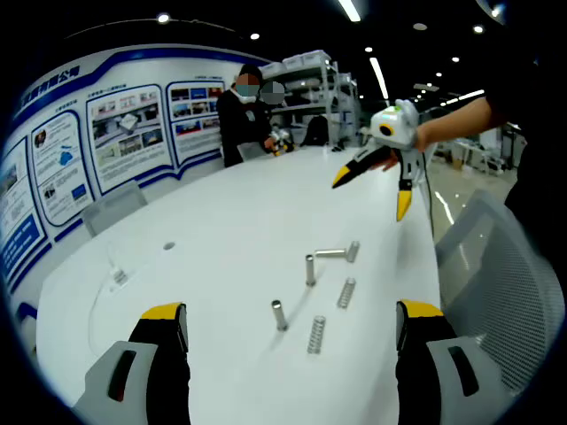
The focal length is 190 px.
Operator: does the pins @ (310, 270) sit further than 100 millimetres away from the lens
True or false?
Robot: True
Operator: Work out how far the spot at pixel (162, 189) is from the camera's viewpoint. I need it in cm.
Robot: 183.5
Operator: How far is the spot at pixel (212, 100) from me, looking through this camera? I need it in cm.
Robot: 208.4
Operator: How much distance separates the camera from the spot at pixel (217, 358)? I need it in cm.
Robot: 18.3
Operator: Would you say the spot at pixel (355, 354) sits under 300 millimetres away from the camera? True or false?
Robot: True
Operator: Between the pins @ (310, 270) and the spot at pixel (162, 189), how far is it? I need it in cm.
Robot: 221.5
